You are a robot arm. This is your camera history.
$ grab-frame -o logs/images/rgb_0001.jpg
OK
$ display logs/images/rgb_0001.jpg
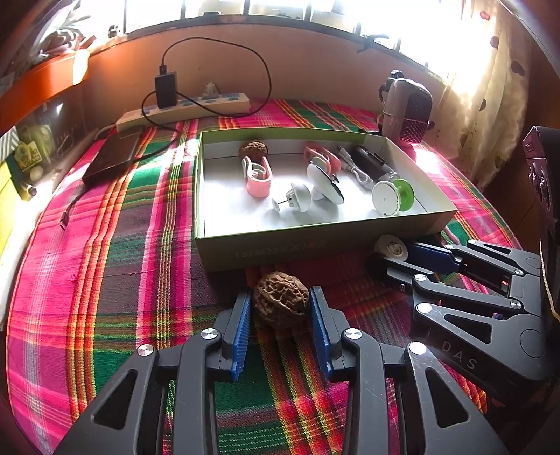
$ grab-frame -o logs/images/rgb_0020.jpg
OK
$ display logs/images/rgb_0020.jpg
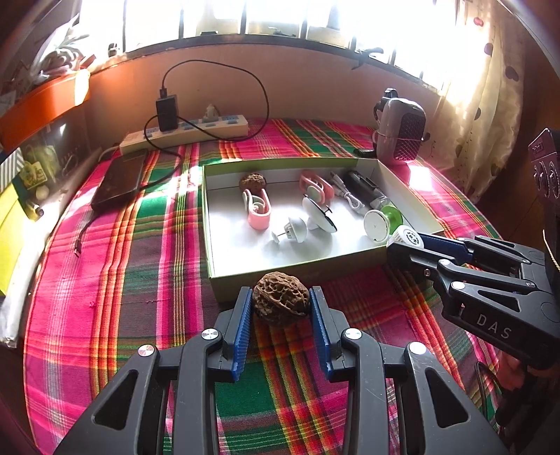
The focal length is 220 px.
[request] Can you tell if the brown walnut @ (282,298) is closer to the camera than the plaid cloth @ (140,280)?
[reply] Yes.
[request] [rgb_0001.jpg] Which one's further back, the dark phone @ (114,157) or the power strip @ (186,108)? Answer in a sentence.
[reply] I'd go with the power strip.
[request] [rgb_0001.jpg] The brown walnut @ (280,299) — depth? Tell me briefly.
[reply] Depth: 4.1 inches.
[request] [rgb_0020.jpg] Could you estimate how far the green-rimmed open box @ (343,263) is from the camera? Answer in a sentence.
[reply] It's roughly 6.2 inches from the lens.
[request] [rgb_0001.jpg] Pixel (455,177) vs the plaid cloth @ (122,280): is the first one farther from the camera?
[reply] Yes.
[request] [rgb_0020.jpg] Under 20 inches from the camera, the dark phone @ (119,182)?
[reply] Yes.
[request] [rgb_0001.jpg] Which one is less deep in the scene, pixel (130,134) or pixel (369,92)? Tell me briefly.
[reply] Pixel (130,134), it seems.
